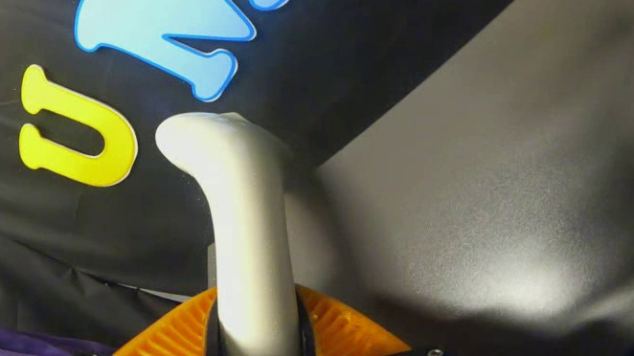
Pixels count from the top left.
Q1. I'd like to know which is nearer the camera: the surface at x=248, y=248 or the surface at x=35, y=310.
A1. surface at x=248, y=248

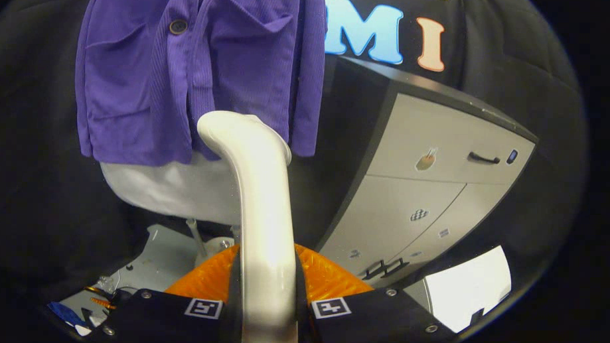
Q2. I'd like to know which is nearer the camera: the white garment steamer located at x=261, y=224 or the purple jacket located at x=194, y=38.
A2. white garment steamer

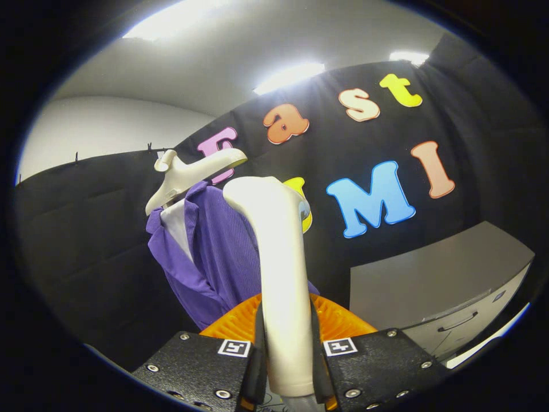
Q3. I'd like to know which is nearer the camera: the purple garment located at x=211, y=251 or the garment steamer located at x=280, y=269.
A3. garment steamer

